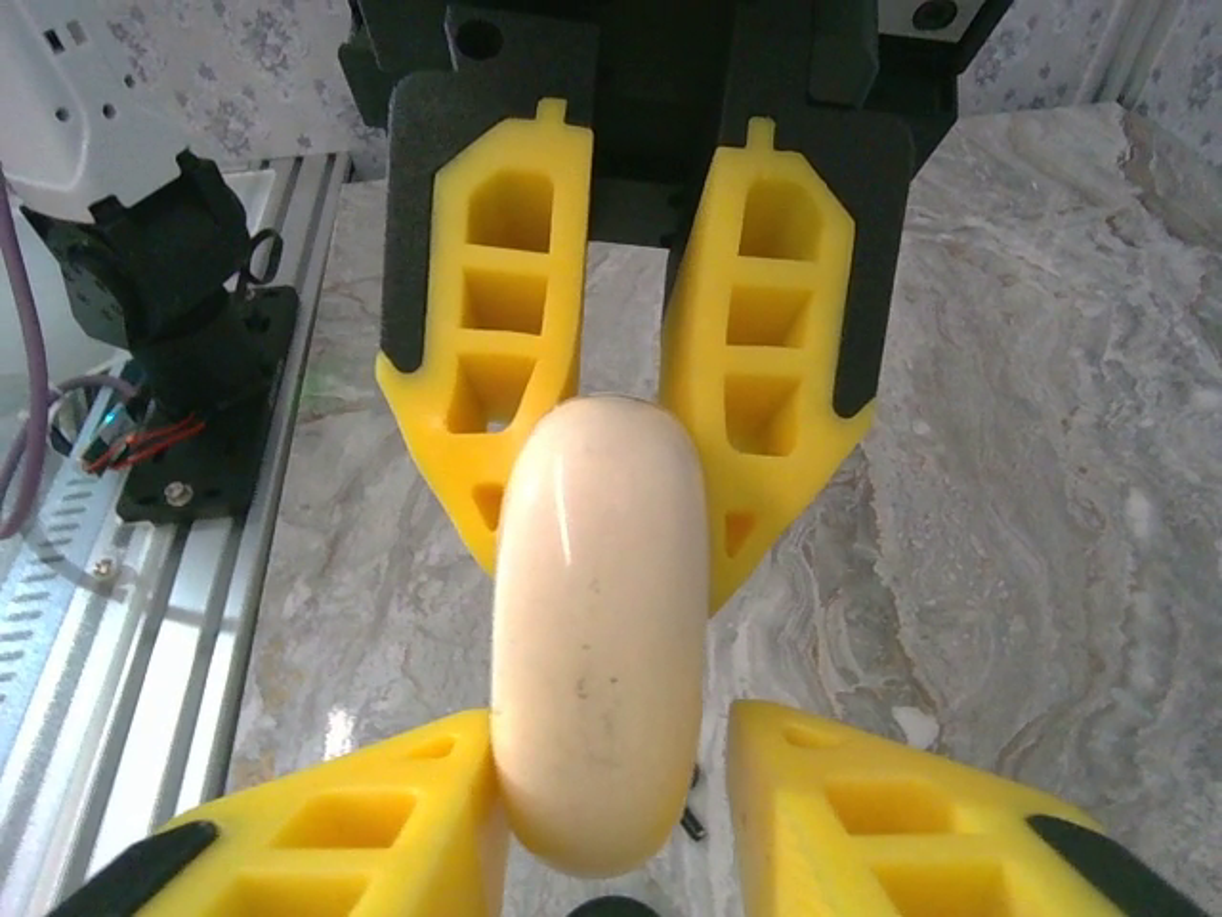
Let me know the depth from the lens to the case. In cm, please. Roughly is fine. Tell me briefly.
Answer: Its depth is about 7 centimetres.
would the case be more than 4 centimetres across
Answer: no
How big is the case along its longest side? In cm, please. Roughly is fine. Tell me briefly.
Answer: Probably 5 centimetres.
